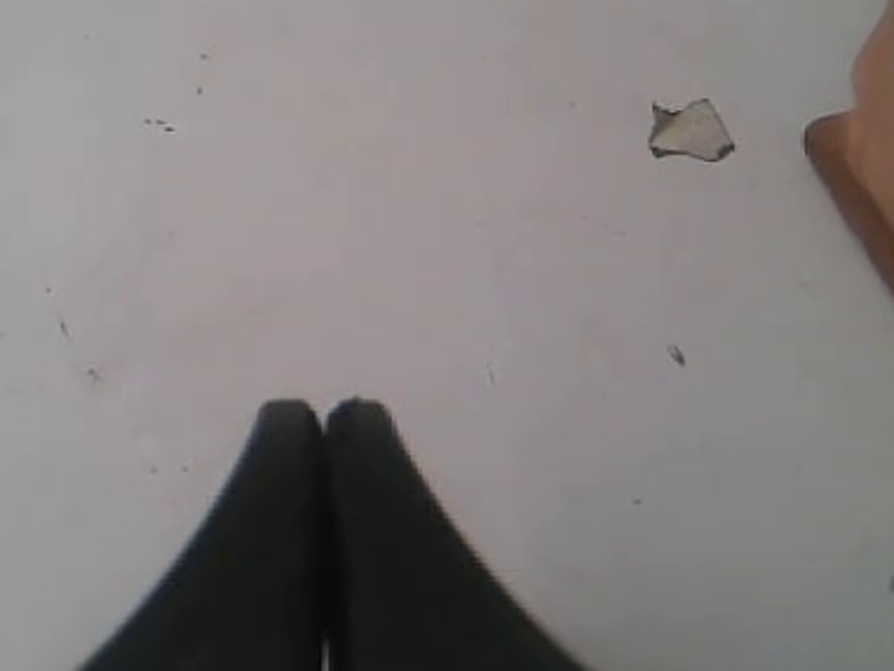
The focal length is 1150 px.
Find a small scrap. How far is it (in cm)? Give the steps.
Pixel: (688, 127)
Edge pixels: (651, 130), (726, 130)
Apparent size = 726 - 651 = 75 px
Real size ~ 1.7 cm
Distance = focal length * real size / apparent size = 1150 * 1.7 / 75 = 26.1 cm
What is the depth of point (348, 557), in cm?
8.6
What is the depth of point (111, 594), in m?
0.212
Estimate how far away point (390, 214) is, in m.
0.268
